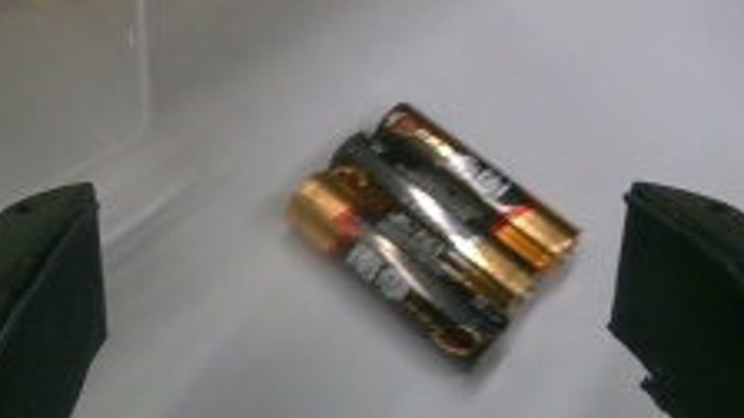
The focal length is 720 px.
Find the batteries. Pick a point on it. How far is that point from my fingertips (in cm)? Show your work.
Where the fingertips would meet: at (350, 230), depth ≈ 11.4 cm
Batteries: at (433, 230), depth ≈ 15.0 cm
Ahead = object depth - fingertip depth = 15.0 - 11.4 = 3.6 cm
Right of the fingertips ≈ 2.0 cm
Down from the fingertips ≈ 0.2 cm
Straight-line distance = sqrt(ahead^2 + right^2 + down^2) = sqrt(3.6^2 + 2.0^2 + 0.2^2) = 4.1 cm
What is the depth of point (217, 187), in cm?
16.5
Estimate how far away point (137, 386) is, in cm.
13.6
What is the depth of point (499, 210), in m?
0.154
